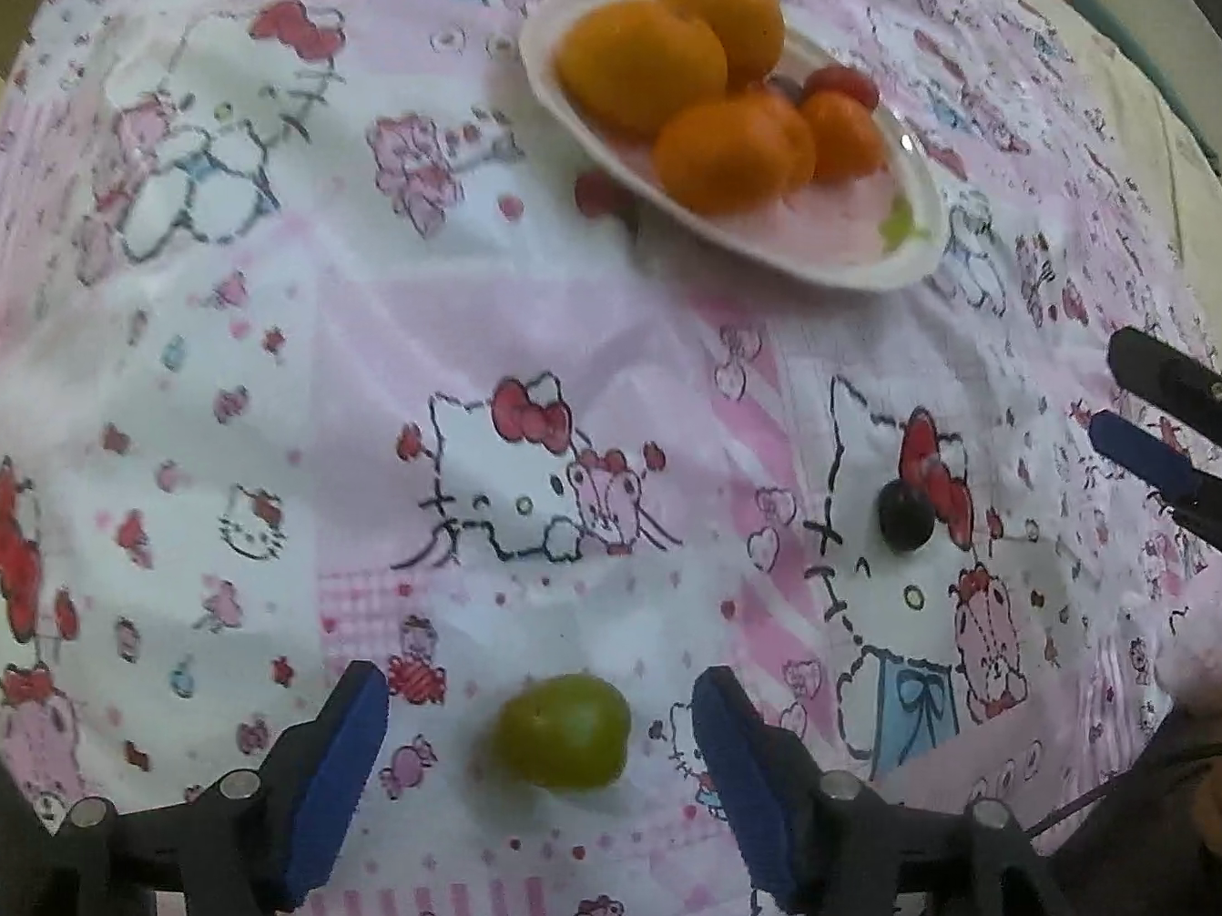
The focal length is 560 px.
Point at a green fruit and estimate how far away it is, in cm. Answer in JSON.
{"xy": [562, 736], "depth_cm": 12.0}
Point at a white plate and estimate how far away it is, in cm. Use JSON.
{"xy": [774, 235], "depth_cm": 17.8}
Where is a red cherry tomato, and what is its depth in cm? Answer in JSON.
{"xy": [865, 99], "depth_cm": 17.1}
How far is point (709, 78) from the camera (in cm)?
14.4
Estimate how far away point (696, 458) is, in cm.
16.2
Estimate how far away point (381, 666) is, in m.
0.13
